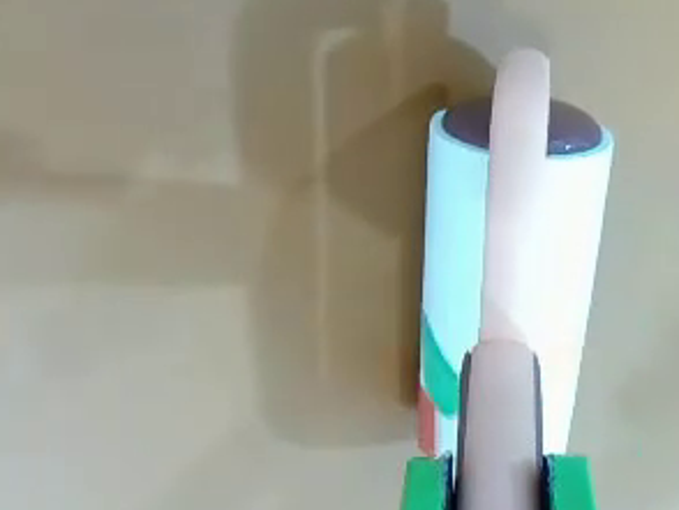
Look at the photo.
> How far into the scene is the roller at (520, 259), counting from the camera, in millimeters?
159 mm or so.
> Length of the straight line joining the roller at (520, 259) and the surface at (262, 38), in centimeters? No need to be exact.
They're about 7 cm apart.
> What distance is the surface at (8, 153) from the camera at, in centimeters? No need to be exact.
Maybe 16 cm.
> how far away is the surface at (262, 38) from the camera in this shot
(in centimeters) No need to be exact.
Estimated at 18 cm.
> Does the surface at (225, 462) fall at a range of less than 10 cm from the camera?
No
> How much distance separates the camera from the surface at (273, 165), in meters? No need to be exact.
Close to 0.19 m.
